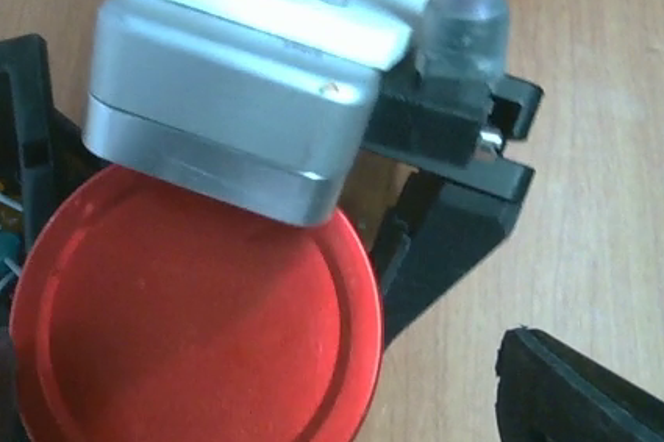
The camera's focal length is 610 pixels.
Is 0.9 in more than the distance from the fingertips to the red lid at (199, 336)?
Yes.
